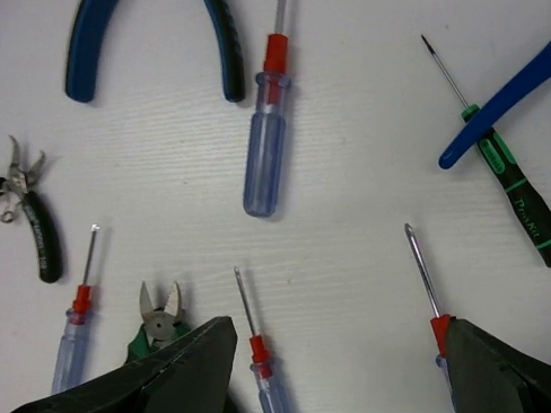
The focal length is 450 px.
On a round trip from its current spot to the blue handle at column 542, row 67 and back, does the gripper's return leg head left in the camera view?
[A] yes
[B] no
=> A
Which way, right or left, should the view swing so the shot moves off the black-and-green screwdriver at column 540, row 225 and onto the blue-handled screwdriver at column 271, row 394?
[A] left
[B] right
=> A
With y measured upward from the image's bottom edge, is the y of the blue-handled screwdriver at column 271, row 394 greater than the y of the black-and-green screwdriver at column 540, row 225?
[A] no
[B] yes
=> A
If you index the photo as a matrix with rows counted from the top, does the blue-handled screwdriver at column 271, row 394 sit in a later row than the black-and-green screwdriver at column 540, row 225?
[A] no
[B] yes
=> B
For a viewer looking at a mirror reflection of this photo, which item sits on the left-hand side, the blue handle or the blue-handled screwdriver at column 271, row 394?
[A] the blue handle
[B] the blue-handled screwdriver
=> A
